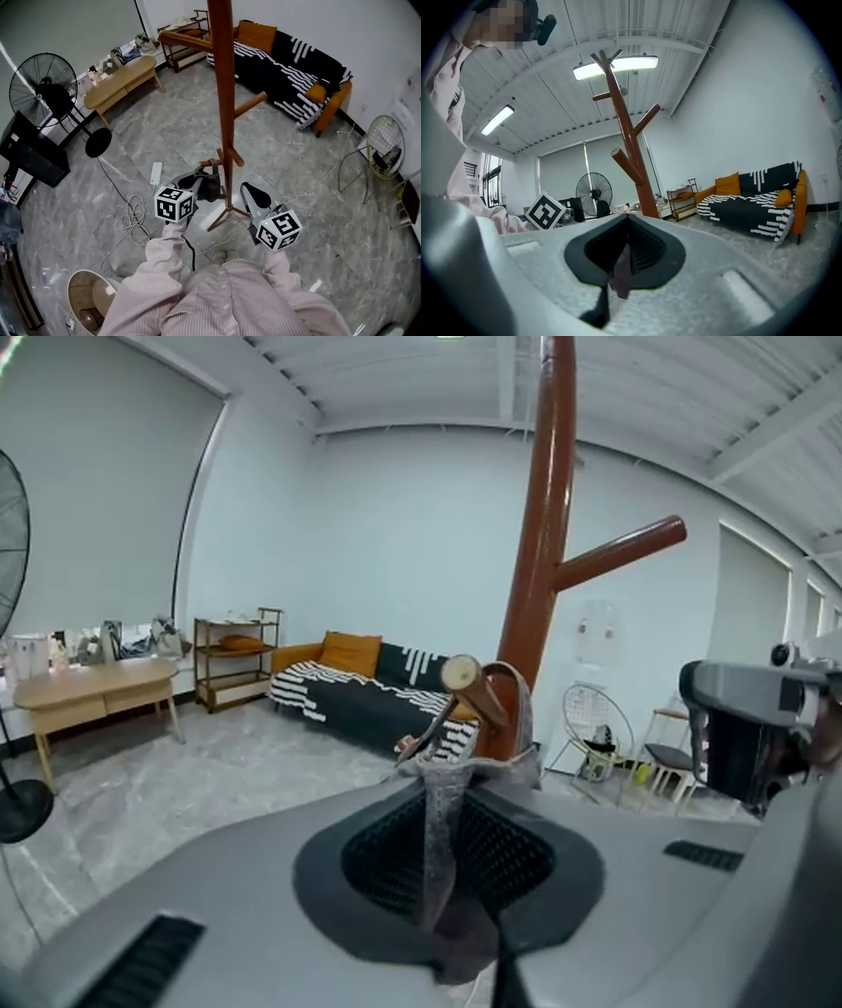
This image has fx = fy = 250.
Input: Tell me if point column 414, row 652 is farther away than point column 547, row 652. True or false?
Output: true
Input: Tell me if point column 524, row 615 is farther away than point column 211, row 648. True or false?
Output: false
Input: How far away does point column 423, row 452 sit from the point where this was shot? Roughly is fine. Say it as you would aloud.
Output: one hundred seventy-two centimetres
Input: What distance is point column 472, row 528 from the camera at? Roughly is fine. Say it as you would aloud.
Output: one hundred seventy-four centimetres
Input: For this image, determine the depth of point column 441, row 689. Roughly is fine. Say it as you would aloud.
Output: one hundred ninety-five centimetres
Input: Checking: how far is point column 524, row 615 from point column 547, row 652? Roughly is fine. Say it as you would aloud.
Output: one hundred eighty-two centimetres
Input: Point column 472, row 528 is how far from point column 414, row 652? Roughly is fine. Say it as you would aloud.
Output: one hundred twelve centimetres
